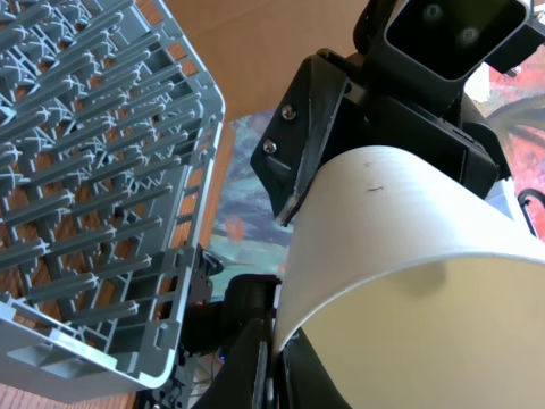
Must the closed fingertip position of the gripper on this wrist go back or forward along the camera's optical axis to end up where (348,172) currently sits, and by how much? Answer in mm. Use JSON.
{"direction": "forward", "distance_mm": 29}

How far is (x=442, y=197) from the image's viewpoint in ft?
0.312

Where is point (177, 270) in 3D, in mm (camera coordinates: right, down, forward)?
(-107, 75, 418)

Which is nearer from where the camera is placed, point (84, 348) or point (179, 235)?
point (84, 348)

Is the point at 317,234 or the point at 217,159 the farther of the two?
the point at 217,159

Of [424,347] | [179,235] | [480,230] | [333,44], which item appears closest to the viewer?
[480,230]

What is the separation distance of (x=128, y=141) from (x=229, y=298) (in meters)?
0.232

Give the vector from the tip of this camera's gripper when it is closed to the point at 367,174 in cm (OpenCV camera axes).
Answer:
(3.0, -4.4, 2.1)

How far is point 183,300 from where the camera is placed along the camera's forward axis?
393 millimetres

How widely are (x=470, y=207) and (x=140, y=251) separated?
0.433 meters

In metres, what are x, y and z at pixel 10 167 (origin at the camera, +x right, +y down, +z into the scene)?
(-0.259, -0.037, 0.363)

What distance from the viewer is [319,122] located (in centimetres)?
15.1

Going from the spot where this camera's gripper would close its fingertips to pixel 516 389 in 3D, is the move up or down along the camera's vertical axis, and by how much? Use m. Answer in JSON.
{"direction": "down", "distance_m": 0.019}

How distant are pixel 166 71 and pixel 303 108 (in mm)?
494

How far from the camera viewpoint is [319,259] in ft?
0.290

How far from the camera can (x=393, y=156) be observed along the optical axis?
0.425 feet

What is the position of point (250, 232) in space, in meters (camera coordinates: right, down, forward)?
(-0.063, 0.080, 1.067)

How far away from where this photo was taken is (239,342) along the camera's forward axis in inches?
3.08

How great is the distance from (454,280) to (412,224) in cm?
6.0

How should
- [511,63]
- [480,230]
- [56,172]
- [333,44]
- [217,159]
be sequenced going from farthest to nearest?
[217,159]
[333,44]
[56,172]
[511,63]
[480,230]

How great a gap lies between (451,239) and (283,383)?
0.144ft

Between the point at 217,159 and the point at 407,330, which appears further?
the point at 217,159

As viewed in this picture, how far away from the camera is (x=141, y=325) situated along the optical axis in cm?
39.1

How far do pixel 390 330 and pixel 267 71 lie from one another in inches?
29.32

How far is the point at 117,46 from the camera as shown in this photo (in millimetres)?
557

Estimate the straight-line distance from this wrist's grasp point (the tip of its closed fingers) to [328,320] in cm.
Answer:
4.2

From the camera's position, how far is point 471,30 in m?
0.151
